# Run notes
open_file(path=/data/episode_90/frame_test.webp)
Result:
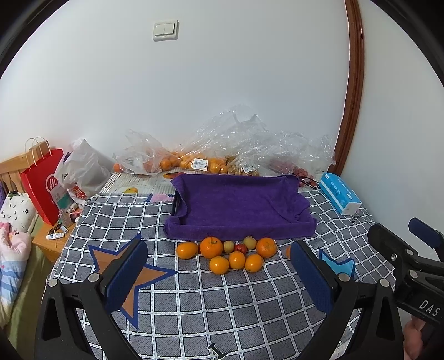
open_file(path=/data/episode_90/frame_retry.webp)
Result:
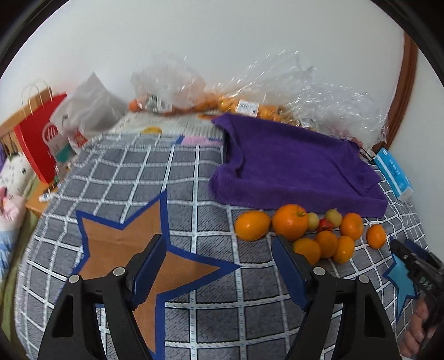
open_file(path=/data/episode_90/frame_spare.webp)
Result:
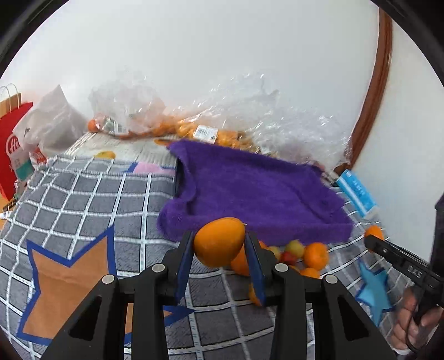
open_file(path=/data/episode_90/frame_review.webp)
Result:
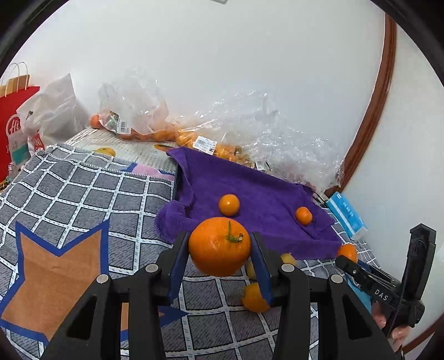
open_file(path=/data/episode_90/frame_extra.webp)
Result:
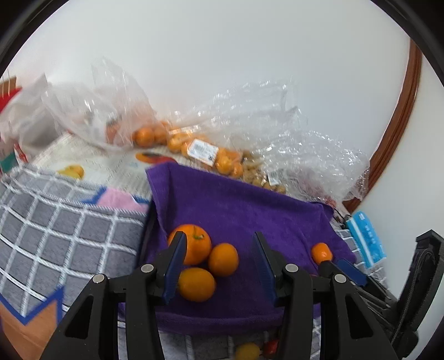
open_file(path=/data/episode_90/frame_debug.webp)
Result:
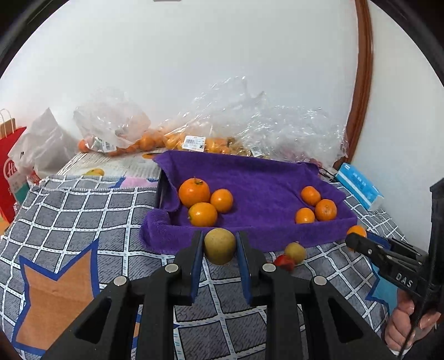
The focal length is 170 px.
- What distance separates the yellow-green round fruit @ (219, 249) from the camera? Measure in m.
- 0.105m
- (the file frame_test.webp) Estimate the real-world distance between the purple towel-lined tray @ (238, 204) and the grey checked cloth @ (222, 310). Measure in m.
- 0.275m
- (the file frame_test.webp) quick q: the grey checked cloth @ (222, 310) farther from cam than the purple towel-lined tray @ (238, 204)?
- no
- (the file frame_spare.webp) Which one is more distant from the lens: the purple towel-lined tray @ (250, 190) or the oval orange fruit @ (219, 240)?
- the purple towel-lined tray
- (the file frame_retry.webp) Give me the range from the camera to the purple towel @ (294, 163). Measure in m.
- 0.289m
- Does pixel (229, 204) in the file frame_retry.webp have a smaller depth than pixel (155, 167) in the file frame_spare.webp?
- yes
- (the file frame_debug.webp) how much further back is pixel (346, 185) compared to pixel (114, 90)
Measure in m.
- 0.163m
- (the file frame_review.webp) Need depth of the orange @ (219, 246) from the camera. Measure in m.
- 0.098m
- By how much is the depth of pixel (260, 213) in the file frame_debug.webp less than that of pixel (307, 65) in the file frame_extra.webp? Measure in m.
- 0.047m
